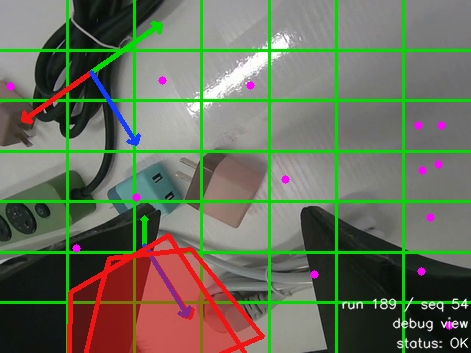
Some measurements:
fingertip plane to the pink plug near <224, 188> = 3.7 cm
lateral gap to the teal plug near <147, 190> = left: 6.3 cm
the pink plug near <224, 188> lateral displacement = left: 0.4 cm
